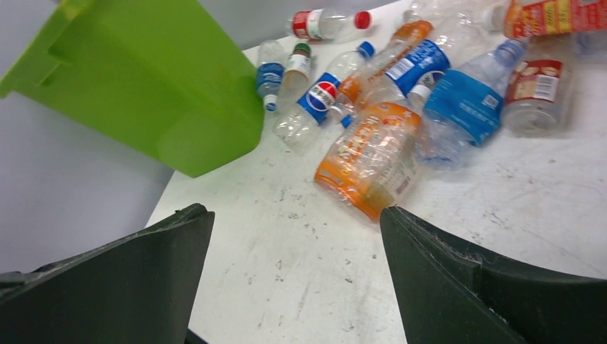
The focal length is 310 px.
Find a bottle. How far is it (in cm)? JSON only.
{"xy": [302, 117], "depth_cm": 54.1}
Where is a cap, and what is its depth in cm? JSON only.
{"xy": [363, 16], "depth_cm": 59.1}
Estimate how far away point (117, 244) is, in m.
0.092
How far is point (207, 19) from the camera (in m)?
0.613
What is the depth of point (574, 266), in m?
0.276
